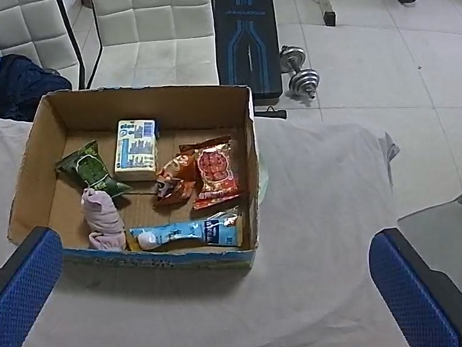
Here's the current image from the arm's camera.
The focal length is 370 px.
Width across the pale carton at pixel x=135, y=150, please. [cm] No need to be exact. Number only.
7
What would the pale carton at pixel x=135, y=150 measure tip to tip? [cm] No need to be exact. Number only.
10
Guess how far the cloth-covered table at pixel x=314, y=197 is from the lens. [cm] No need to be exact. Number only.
57
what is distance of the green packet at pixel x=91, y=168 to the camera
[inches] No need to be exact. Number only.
22
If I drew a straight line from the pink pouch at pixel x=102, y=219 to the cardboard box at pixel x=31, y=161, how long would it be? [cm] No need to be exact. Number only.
15
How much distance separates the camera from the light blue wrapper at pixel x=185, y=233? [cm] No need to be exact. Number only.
51
